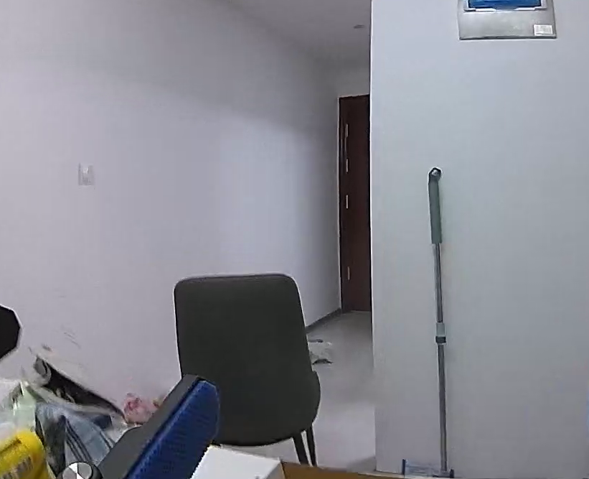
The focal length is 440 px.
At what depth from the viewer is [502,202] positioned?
1.28m

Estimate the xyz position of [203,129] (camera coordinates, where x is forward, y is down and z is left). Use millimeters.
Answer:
(2645, -667, 583)

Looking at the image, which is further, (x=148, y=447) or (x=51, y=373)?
(x=51, y=373)

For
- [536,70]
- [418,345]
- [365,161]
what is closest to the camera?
[536,70]

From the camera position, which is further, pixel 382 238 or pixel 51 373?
pixel 382 238

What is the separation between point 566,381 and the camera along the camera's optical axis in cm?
119.4

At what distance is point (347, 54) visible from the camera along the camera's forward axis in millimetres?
3891

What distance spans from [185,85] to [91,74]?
2.333ft

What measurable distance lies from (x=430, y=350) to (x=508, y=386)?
0.977ft

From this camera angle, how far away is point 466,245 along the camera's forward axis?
4.408ft

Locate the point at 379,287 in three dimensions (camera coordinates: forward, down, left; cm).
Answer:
(149.8, 16.6, -29.3)

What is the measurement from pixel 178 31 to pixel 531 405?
2.57 metres

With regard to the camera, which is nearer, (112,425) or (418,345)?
(112,425)

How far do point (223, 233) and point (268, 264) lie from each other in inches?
23.83

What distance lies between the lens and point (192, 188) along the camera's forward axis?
2583 mm

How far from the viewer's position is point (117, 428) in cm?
64.4

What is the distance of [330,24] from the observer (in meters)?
3.13

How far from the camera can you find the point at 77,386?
2.088 ft

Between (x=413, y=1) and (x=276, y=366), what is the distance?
1304 millimetres

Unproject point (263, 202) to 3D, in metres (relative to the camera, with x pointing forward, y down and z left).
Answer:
(3.294, -0.276, 0.234)

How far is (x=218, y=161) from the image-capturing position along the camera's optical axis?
280.4cm

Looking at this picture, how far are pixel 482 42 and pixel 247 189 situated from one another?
2.08 meters

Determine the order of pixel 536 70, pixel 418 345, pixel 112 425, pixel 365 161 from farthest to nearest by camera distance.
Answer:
pixel 365 161 > pixel 418 345 > pixel 536 70 > pixel 112 425
